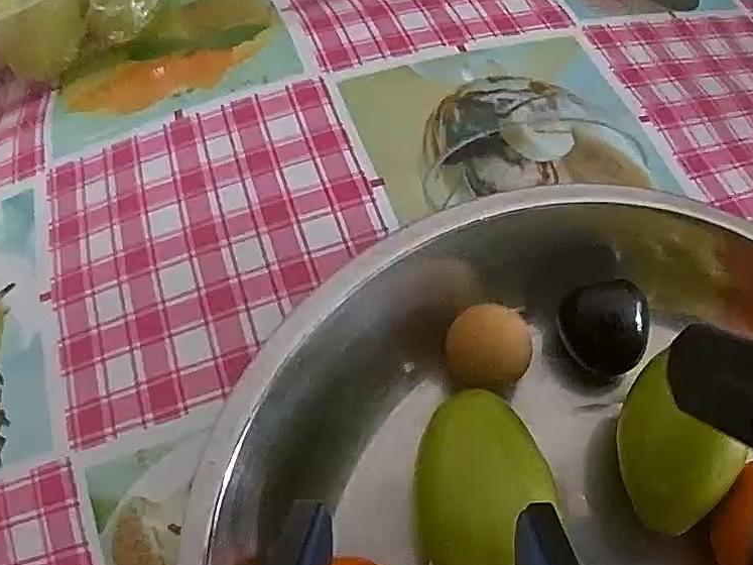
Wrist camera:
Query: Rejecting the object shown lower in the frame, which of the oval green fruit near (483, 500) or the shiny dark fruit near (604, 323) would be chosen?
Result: the shiny dark fruit
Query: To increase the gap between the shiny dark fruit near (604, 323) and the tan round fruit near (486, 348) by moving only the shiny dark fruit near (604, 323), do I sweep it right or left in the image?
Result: right
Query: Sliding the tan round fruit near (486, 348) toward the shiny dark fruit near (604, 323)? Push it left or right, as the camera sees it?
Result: right
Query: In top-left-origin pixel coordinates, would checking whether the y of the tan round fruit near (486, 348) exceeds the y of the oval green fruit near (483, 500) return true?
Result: no
